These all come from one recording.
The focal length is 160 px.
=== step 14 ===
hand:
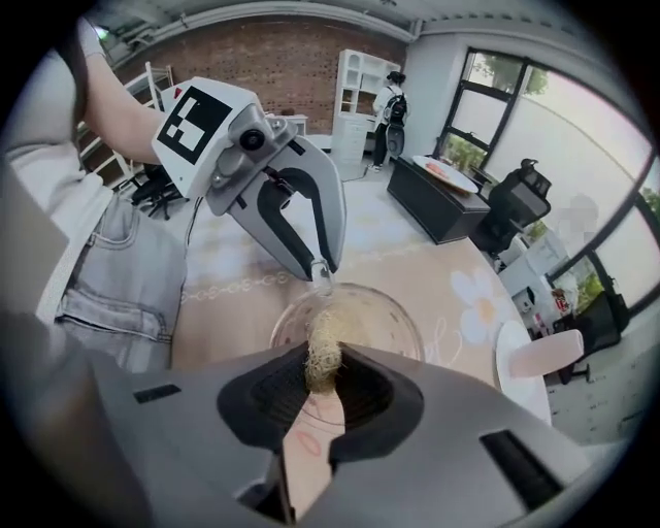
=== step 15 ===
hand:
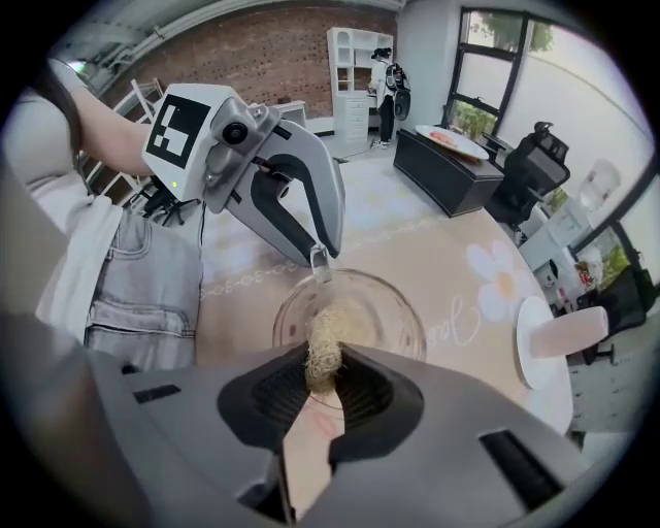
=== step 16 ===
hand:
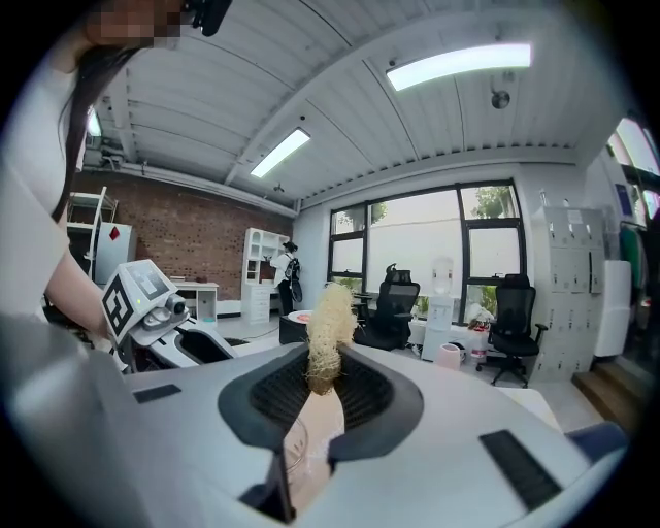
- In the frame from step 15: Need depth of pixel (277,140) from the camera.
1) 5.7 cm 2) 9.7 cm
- 2
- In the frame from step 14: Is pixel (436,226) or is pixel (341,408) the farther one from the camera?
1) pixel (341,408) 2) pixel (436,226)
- 2
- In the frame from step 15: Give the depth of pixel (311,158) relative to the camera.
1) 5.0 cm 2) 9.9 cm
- 2
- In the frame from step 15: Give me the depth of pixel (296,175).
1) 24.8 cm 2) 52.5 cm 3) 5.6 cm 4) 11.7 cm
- 4
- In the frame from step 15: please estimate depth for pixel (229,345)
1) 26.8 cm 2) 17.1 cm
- 2
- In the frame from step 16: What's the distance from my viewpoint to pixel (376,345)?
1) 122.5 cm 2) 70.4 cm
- 1
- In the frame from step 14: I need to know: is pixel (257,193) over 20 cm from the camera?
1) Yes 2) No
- 2
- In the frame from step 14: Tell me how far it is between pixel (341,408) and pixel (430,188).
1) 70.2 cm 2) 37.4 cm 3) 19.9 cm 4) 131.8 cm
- 2
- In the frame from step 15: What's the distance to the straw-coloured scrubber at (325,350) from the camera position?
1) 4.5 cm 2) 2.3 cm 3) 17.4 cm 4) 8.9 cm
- 4
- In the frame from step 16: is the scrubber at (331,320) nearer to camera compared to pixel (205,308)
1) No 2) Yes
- 2
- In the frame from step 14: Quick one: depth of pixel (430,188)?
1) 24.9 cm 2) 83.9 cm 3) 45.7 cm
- 1
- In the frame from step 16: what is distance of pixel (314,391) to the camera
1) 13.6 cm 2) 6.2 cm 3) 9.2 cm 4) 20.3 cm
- 3
